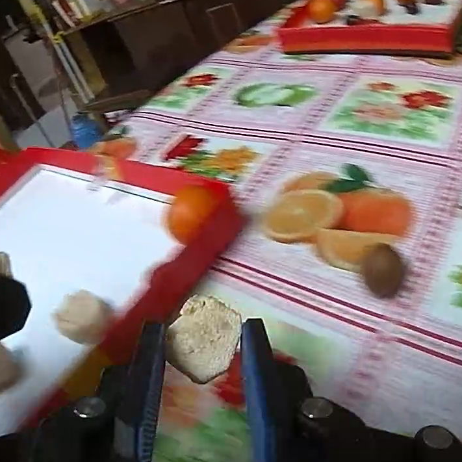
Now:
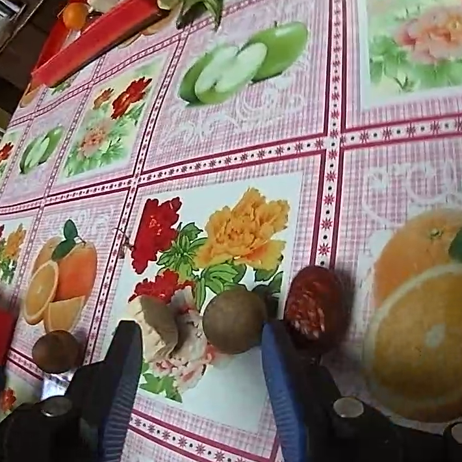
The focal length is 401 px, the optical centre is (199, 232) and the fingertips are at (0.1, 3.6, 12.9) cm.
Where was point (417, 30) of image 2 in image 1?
out of view
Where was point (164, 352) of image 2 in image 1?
out of view
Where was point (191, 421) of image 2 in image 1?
out of view
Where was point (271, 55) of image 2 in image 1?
out of view
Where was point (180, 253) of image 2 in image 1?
out of view
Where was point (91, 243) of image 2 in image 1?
[398, 192]
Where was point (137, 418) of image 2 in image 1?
out of view
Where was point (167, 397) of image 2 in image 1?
out of view
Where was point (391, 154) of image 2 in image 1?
out of view
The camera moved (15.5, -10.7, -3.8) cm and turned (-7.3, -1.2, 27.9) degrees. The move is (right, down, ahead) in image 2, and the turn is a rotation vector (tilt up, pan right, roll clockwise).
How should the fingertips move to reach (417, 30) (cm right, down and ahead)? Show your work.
Match in image 1: out of view, so can't triangulate
Estimated depth ≈ 13.6 cm
Right of the camera ≈ 9.3 cm
Down from the camera ≈ -8.6 cm
Offset = (right, down, depth) - fingertips = (9.3, -8.6, 13.6) - (0.1, 3.6, 12.9) = (9.2, -12.2, 0.7) cm
If I closed now, would that point be between the fingertips? no
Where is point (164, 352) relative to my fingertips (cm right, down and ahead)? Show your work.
Match in image 1: out of view, so can't triangulate
Estimated depth ≈ 15.4 cm
Right of the camera ≈ -1.4 cm
Down from the camera ≈ 4.8 cm
Offset = (right, down, depth) - fingertips = (-1.4, 4.8, 15.4) - (0.1, 3.6, 12.9) = (-1.5, 1.2, 2.5) cm
If I closed now, would that point be between the fingertips? no
